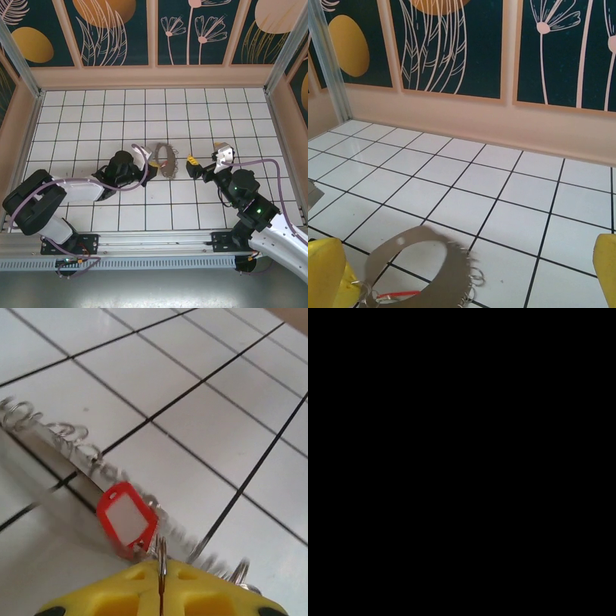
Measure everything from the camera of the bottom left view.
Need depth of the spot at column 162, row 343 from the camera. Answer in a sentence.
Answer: The distance from the camera to the spot at column 162, row 343 comes out to 35.2 centimeters.
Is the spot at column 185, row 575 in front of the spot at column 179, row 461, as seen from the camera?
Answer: yes
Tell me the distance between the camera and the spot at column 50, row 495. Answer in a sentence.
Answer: The spot at column 50, row 495 sits 19.7 centimeters from the camera.
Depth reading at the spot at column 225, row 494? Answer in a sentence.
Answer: The camera depth at the spot at column 225, row 494 is 24.2 centimeters.
